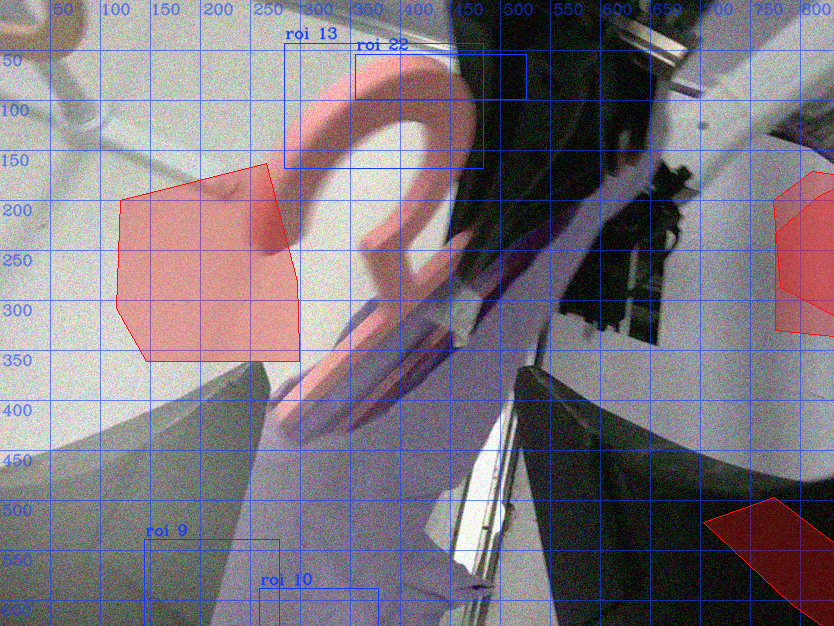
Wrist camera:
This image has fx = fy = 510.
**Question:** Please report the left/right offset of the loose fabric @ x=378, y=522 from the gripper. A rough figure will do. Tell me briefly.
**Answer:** Looks like 15 mm left.

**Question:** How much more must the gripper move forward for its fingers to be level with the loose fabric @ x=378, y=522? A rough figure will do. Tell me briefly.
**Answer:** 33 mm ahead.

